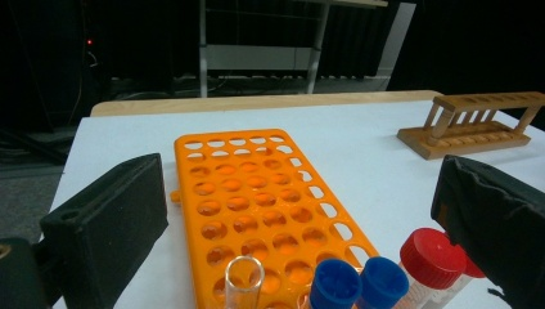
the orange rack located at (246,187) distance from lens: 9.3 inches
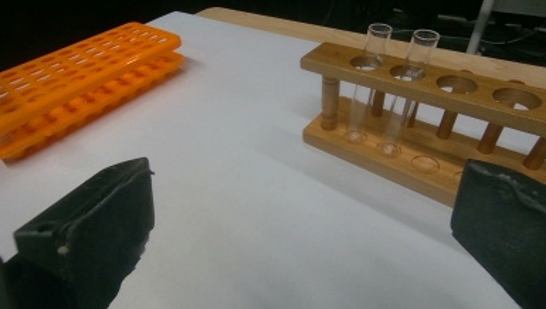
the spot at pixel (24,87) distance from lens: 13.2 inches
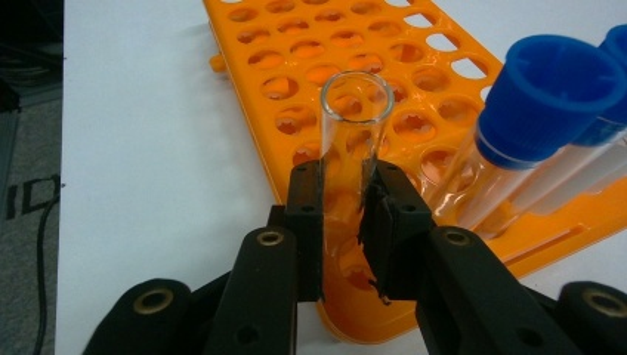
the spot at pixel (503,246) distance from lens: 4.2 inches
